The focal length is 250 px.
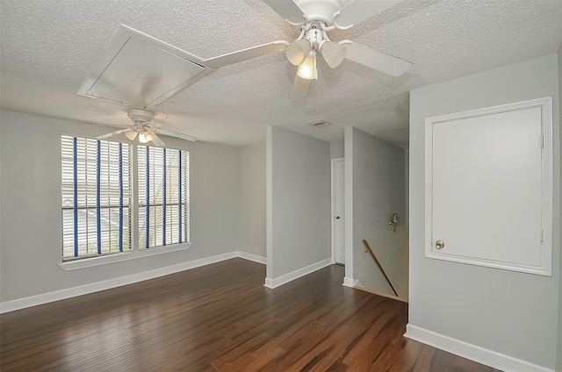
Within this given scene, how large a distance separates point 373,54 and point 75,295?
462 cm

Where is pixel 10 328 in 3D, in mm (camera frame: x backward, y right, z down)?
(-2666, -2932, 1549)

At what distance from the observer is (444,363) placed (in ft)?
6.87

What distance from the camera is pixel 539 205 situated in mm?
1890

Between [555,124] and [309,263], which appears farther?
[309,263]

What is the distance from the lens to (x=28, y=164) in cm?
318

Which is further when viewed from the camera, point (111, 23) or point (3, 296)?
point (3, 296)

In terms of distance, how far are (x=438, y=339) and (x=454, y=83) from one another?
93.5 inches

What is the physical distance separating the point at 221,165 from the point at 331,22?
448 cm

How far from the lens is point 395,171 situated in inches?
208

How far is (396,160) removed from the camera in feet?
17.6

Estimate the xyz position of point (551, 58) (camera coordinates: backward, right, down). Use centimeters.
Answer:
(-185, 203, -96)

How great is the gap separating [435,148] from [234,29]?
6.70ft

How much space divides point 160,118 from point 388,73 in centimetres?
300

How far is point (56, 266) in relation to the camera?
336 centimetres

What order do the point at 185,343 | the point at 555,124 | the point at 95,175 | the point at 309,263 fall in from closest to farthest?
the point at 555,124 → the point at 185,343 → the point at 95,175 → the point at 309,263

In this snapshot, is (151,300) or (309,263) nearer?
(151,300)

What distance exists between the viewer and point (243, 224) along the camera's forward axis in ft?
18.3

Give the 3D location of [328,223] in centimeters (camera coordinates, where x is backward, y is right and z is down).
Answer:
(-501, 98, 76)

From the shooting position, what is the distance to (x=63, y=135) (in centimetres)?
346

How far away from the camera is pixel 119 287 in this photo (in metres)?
3.83

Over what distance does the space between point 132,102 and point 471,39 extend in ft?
9.95

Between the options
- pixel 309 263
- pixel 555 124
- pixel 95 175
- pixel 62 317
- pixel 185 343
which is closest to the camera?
pixel 555 124
